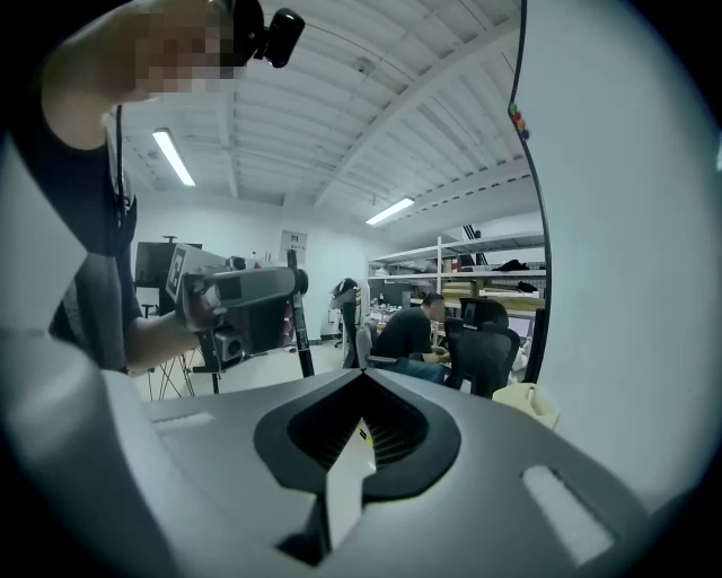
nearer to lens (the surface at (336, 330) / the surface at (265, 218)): surface at (265, 218)
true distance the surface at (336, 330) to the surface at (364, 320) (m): 2.25
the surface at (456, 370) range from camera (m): 1.04
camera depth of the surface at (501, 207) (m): 2.01
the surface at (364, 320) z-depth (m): 1.46
